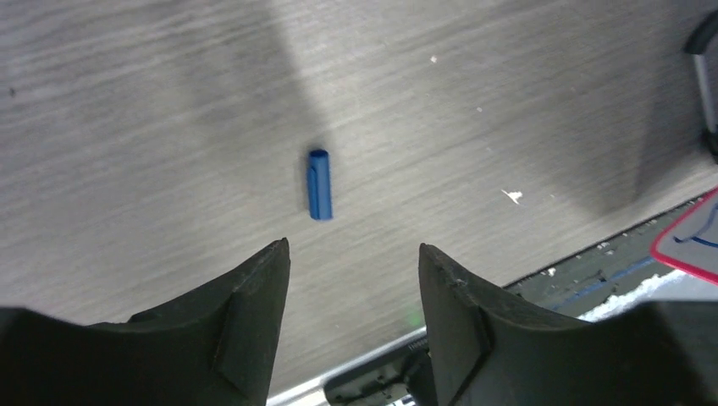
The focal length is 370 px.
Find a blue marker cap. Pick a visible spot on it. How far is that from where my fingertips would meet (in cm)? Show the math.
Where the fingertips would meet: pixel (352, 249), depth ≈ 14.9 cm
Blue marker cap: pixel (317, 171), depth ≈ 19.6 cm
Forward = object depth − fingertip depth = 19.6 − 14.9 = 4.7 cm
Right of the fingertips ≈ -1.9 cm
Down from the fingertips ≈ -3.6 cm
Straight-line distance = √(forward² + right² + down²) = √(4.7² + (-1.9)² + (-3.6)²) = 6.2 cm
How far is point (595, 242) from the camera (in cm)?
33.6
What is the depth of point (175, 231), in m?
0.196
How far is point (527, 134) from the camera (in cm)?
23.8
